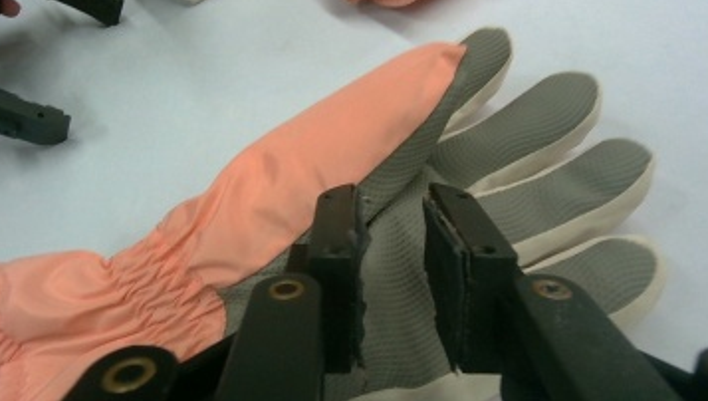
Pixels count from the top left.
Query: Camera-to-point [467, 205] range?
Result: 9.4 centimeters
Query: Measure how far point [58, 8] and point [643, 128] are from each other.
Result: 35.2 centimeters
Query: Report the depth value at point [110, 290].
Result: 15.3 centimeters
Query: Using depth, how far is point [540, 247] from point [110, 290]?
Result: 14.6 centimeters
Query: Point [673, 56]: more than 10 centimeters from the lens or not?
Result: yes
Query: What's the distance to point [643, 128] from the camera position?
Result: 17.7 centimeters
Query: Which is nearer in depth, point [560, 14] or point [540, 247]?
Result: point [540, 247]
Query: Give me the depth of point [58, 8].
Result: 28.7 centimeters
